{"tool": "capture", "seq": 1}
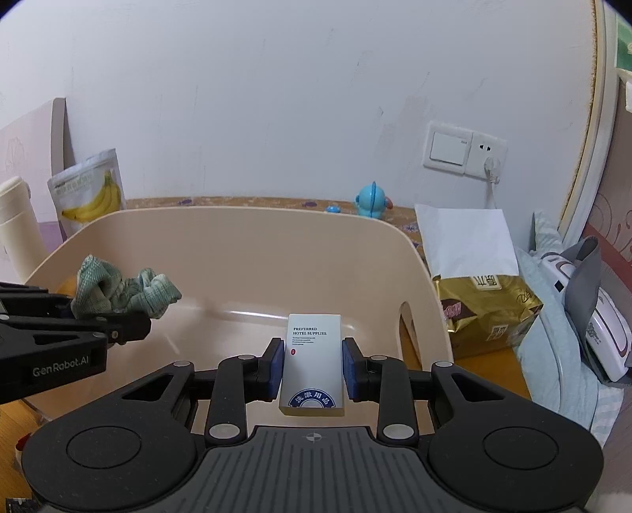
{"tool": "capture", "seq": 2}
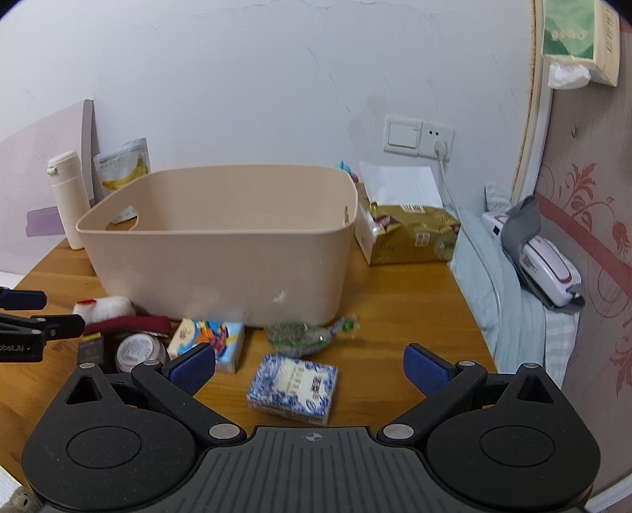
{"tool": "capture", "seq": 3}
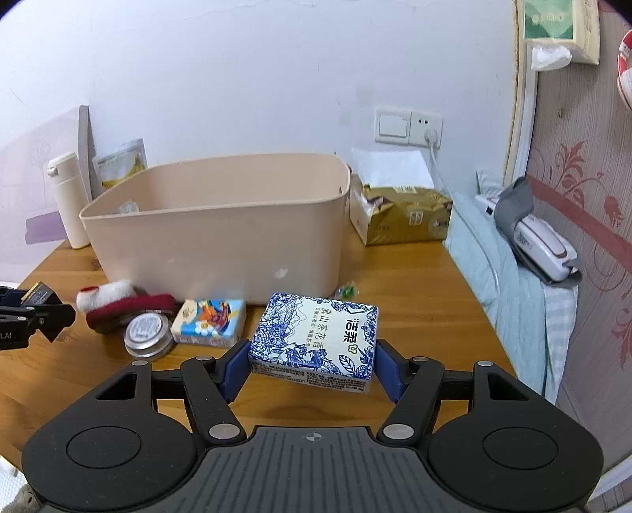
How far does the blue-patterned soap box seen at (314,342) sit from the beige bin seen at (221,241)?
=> 14.7 cm.
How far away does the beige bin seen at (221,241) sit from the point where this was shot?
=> 23.9 cm.
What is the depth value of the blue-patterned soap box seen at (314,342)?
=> 12.9 cm.
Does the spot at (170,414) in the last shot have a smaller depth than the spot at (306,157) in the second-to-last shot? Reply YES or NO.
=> YES.
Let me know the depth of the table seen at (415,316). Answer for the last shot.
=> 28.7 cm.
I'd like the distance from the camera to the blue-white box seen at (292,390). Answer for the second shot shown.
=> 21.3 cm.
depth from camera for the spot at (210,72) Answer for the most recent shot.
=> 54.0 cm.
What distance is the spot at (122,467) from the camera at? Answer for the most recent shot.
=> 3.9 cm.
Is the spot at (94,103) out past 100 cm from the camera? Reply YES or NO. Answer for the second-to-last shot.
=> NO.
